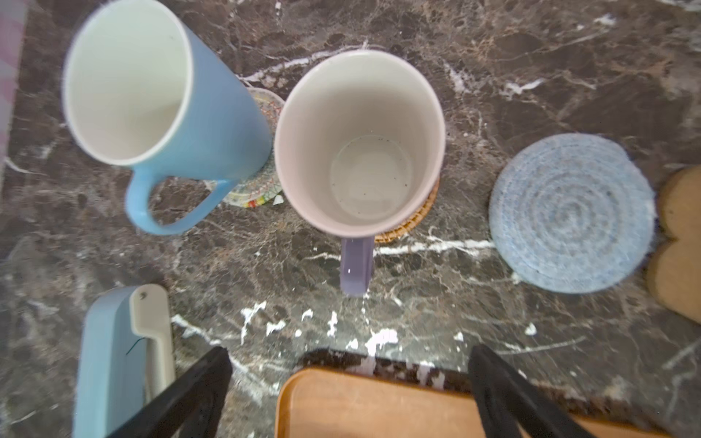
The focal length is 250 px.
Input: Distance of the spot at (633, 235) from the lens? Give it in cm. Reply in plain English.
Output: It's 17.2 cm away.
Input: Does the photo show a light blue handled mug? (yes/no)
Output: Yes
